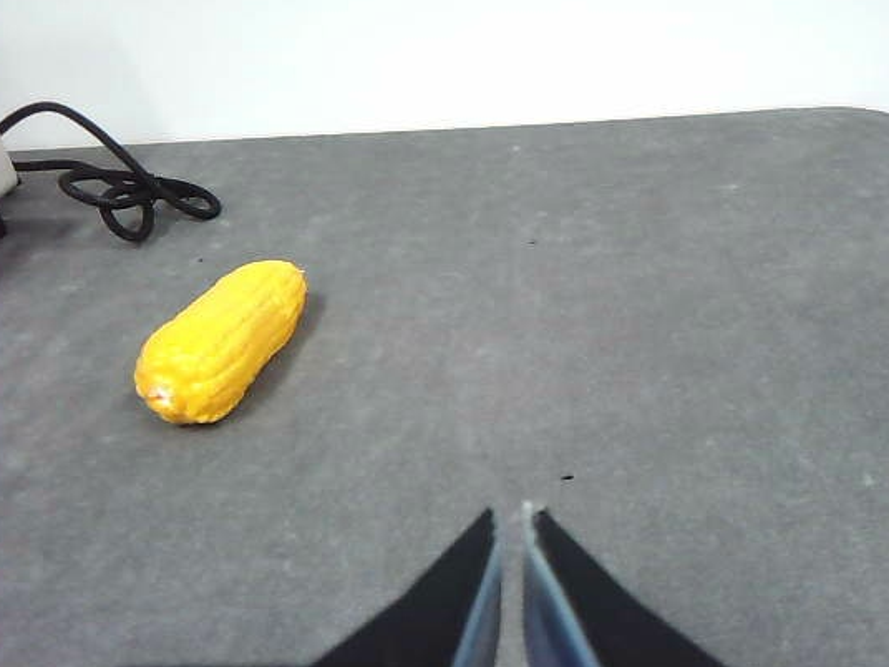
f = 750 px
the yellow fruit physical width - 5cm
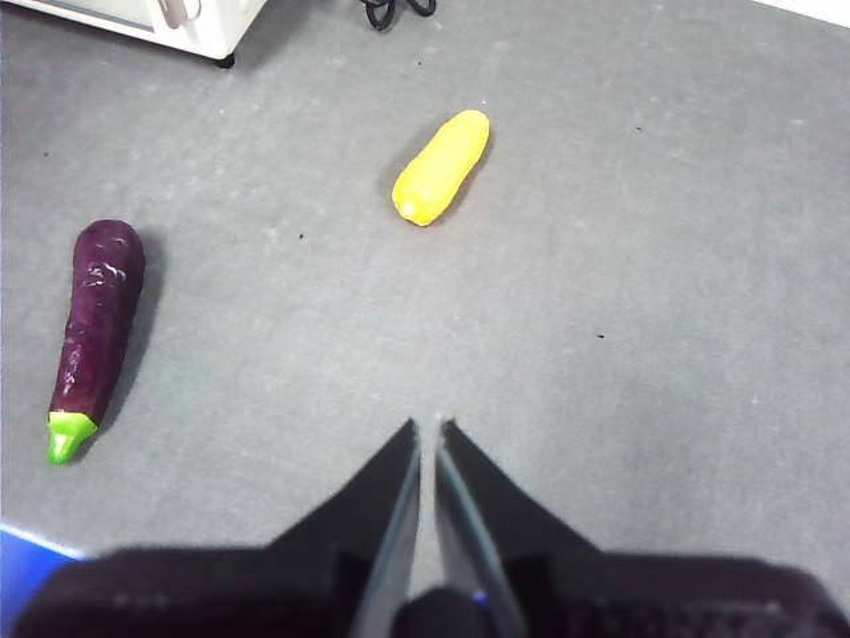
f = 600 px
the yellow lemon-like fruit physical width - 4cm
